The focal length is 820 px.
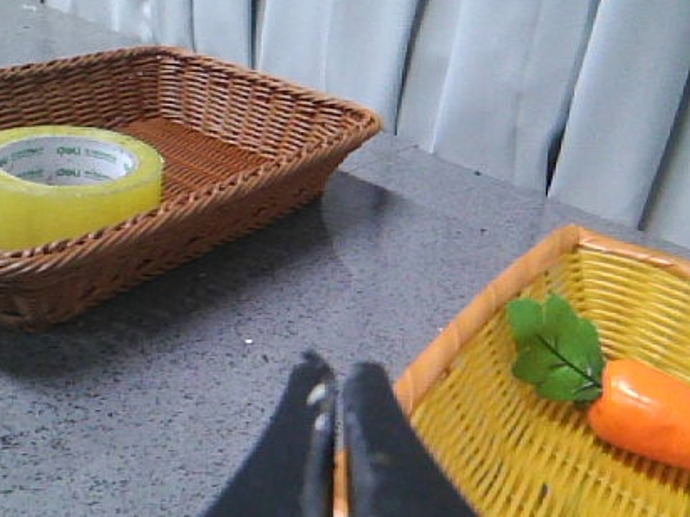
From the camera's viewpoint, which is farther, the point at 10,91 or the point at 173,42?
the point at 173,42

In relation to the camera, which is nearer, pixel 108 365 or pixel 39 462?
pixel 39 462

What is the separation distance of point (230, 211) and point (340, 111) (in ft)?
0.554

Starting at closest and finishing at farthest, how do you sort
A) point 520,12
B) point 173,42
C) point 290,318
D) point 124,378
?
point 124,378, point 290,318, point 520,12, point 173,42

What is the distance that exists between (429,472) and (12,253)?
12.56 inches

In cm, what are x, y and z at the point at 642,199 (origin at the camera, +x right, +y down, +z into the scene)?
(23.8, -4.7, 65.9)

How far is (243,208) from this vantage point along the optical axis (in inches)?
19.74

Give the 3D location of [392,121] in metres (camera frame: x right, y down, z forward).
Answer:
(0.046, -0.131, 0.776)

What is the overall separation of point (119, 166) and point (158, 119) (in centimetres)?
20.5

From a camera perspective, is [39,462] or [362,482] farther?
[39,462]

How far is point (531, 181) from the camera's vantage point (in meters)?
0.698

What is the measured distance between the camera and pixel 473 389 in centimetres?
36.2

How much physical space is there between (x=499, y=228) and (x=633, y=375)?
246 mm

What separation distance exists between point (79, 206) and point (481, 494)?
243 millimetres

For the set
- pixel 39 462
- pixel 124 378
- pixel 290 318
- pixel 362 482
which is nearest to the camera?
pixel 362 482

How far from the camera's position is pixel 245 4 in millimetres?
818

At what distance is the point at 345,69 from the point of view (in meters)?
0.775

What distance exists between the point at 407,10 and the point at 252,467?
0.689 meters

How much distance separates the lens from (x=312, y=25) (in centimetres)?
78.1

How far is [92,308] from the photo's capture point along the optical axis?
0.449 m

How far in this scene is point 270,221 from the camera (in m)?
0.558

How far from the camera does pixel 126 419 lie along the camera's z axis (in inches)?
14.94

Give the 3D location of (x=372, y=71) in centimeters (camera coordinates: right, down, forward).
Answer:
(2.6, -17.7, 76.3)
